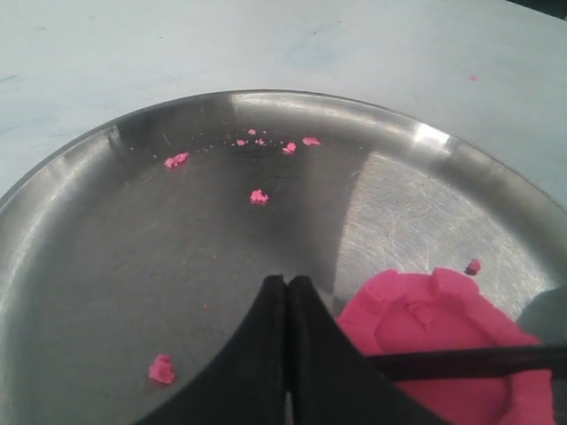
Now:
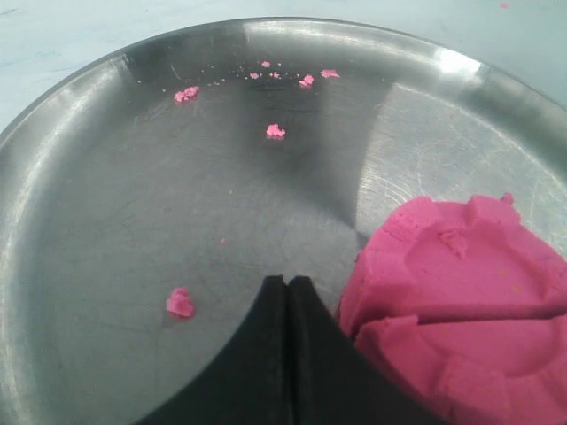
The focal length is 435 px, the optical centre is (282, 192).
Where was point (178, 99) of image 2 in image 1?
[168, 165]
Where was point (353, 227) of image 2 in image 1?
[330, 293]
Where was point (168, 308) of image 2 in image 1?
[150, 375]
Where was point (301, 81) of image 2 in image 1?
[284, 149]
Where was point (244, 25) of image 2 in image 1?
[233, 96]
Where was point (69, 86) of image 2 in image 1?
[64, 155]
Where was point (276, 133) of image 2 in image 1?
[260, 198]
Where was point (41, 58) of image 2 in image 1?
[39, 124]
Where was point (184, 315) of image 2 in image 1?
[165, 382]
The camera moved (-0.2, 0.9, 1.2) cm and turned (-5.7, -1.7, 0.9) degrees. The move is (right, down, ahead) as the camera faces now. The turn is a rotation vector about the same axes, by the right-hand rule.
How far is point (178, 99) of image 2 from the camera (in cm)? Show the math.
Match in image 1: (168, 165)
Lens distortion: small
Without the rotation = (168, 165) rotated by (5.7, 1.7, -0.9) degrees = (180, 123)
Shift in y = 123 - 99 = 24 px
Pixels from centre = 123 - 192 = -69 px
Depth = (focal length × move down - pixels from centre × move ahead) / shift = (435 × 0.9 - (-69) × 1.2) / 24 = (391.5 - (-82.8)) / 24 = 474.3 / 24 = 19.8 cm
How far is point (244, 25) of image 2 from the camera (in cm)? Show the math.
Match in image 1: (233, 96)
Lens distortion: small
Without the rotation = (233, 96) rotated by (5.7, 1.7, -0.9) degrees = (243, 51)
Shift in y = 51 - 25 = 26 px
Pixels from centre = 51 - 192 = -141 px
Depth = (focal length × move down - pixels from centre × move ahead) / shift = (435 × 0.9 - (-141) × 1.2) / 26 = (391.5 - (-169.2)) / 26 = 560.7 / 26 = 21.6 cm
